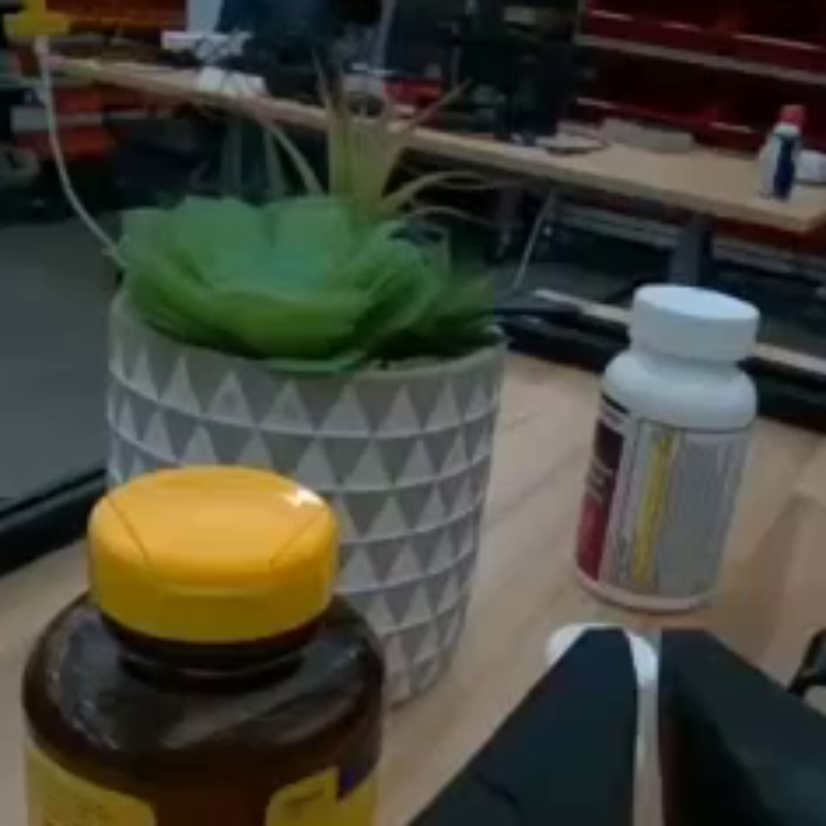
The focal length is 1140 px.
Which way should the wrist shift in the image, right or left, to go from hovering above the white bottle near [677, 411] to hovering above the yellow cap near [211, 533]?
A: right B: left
B: left
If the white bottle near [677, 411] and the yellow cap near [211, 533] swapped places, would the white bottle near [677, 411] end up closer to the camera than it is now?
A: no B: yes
B: yes
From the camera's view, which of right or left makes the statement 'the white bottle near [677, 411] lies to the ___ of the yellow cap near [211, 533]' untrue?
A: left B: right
A: left
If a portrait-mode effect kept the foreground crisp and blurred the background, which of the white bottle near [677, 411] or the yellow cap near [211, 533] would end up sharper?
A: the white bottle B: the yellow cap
B: the yellow cap
